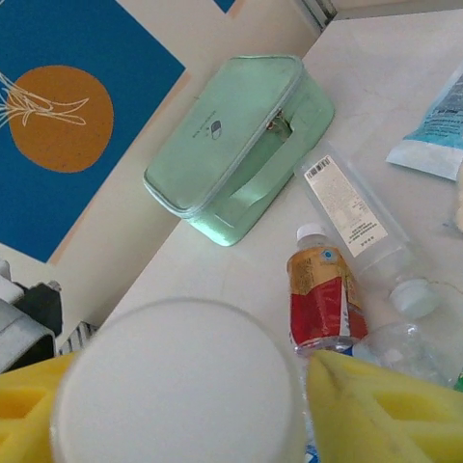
Operator: Which side of the red-labelled bottle at (326, 299), left or right from the camera's view, is farther from the mint-green zip pouch at (239, 145) for a hand to reach in?
Robot: right
Operator: If this photo were flipped upside down, would the red-labelled bottle at (326, 299) appear above the mint-green zip pouch at (239, 145)?
Robot: yes
Operator: When a scanner sweeps this picture from top to bottom, does it reach the mint-green zip pouch at (239, 145) later than the red-labelled bottle at (326, 299)?
Robot: no
Operator: From the camera's view, the red-labelled bottle at (326, 299) is not on which side of the mint-green zip pouch at (239, 145): right or left?
Robot: left
